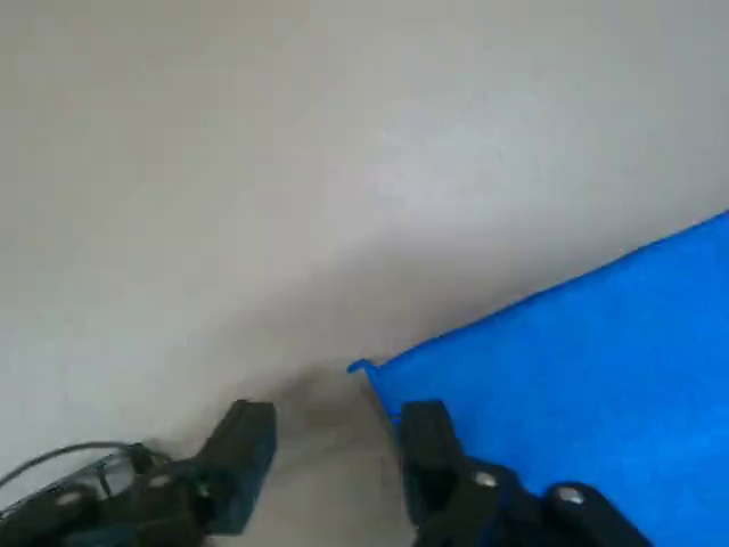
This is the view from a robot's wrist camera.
- Looking at this photo, what's the depth of the spot at (576, 470)?
- 22.9 cm.
- Looking at this photo, what's the depth of the spot at (538, 121)?
- 22.5 cm.
- Looking at this photo, what's the depth of the spot at (10, 303)?
- 27.1 cm.
